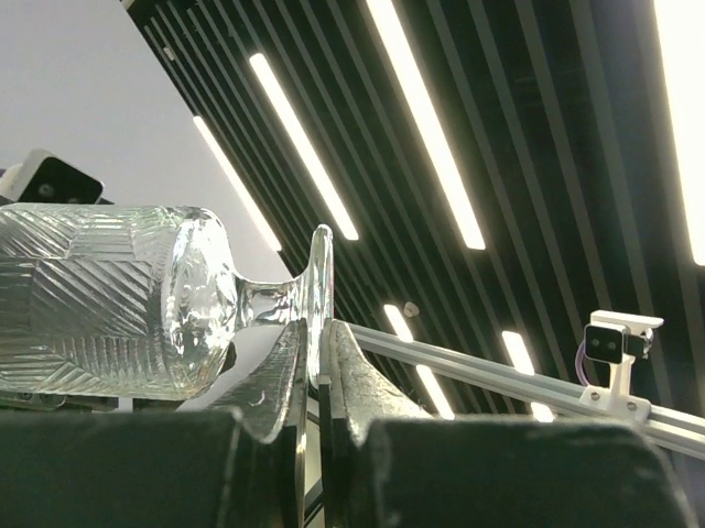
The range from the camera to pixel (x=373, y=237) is 276.6 centimeters.
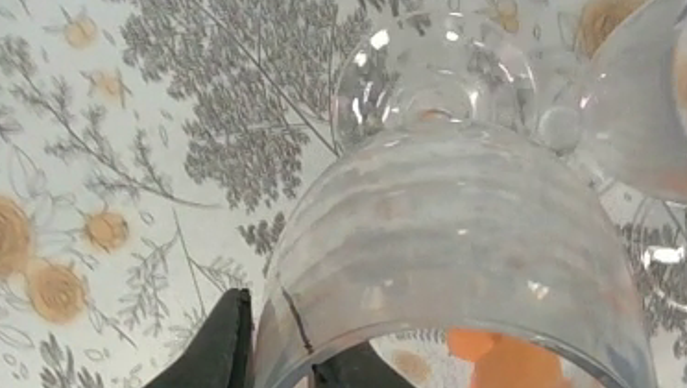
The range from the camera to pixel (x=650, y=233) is 36.1 centimeters.
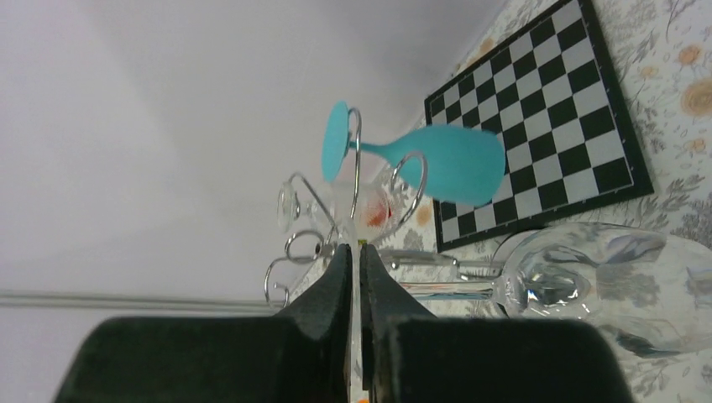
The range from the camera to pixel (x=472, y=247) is 59.3 centimeters.
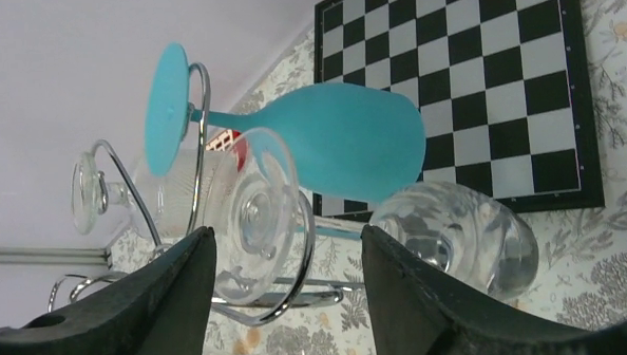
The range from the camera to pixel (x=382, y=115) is 29.9 centimeters.
